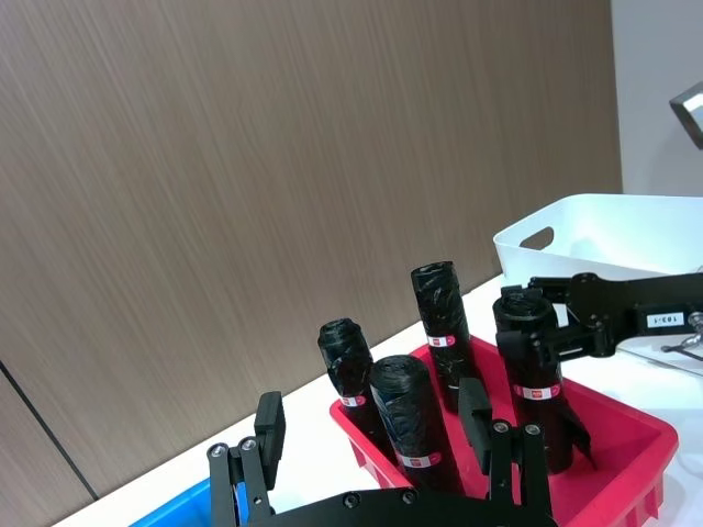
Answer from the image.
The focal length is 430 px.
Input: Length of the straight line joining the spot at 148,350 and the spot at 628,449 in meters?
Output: ~0.492 meters.
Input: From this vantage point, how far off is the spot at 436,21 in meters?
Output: ~0.600 meters.
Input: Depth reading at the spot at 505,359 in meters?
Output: ~0.344 meters.
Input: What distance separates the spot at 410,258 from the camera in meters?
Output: ~0.657 meters.
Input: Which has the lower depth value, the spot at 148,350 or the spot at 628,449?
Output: The spot at 628,449.
